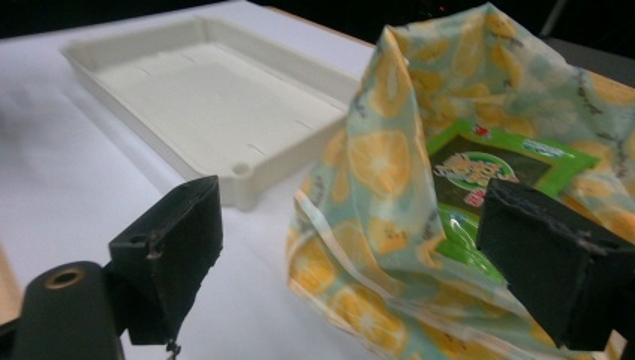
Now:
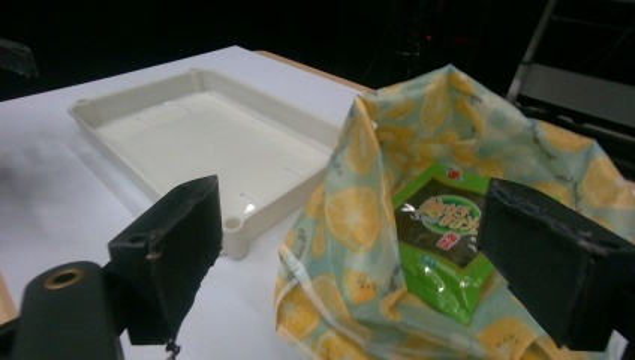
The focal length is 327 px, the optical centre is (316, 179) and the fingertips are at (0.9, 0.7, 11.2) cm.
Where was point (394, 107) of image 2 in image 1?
[427, 45]
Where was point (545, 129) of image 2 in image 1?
[594, 79]
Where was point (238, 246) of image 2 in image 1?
[246, 196]
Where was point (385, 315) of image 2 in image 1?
[425, 262]
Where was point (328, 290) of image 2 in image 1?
[353, 237]
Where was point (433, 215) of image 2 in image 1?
[459, 171]
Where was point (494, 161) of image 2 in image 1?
[527, 118]
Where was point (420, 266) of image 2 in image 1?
[447, 222]
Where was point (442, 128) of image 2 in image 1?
[472, 78]
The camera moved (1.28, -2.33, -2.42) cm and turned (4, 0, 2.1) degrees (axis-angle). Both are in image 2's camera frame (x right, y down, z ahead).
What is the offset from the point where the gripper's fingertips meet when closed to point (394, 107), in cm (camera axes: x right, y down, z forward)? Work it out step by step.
Same point in image 1: (427, 45)
Lens distortion: small
With the camera's turn undone = (427, 45) rotated by (-4, 0, -2.1) degrees = (420, 67)
Disparity in y = 67 − 107 = -40 px
Pixels from centre = 67 − 179 = -112 px
Depth = (focal length × move down − pixels from centre × move ahead) ÷ disparity = (327 × (-2.33) − (-112) × (-2.42)) ÷ (-40) = (-761.91 − 271.04) ÷ (-40) = -1032.95 ÷ (-40) = 25.8 cm
Right of the camera = (x − centre x) × depth ÷ focal length = (394 − 316) × 25.8 ÷ 327 = 6.2 cm
Down from the camera = (y − centre y) × depth ÷ focal length = (107 − 179) × 25.8 ÷ 327 = -5.7 cm
From the fingertips = (right, down, depth) − fingertips = (6.2, -5.7, 25.8) − (0.9, 0.7, 11.2) = (5.3, -6.4, 14.6) cm
Is that point where the fingertips would close? no
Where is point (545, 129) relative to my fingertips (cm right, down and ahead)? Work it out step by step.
Same point in image 1: (594, 79)
Lens distortion: small
With the camera's turn undone = (594, 79) rotated by (-4, 0, -2.1) degrees = (585, 94)
Disparity in x = 585 − 545 = 40 px
Pixels from centre = 585 − 316 = 269 px
Depth = (focal length × move right − pixels from centre × move ahead) ÷ disparity = (327 × 1.28 − 269 × (-2.42)) ÷ 40 = (418.56 − (-650.98)) ÷ 40 = 1069.54 ÷ 40 = 26.7 cm
Right of the camera ≈ 18.9 cm
Down from the camera ≈ -4.1 cm
From the fingertips = (right, down, depth) − fingertips = (18.9, -4.1, 26.7) − (0.9, 0.7, 11.2) = (18.0, -4.8, 15.5) cm
Is that point where the fingertips would close? no
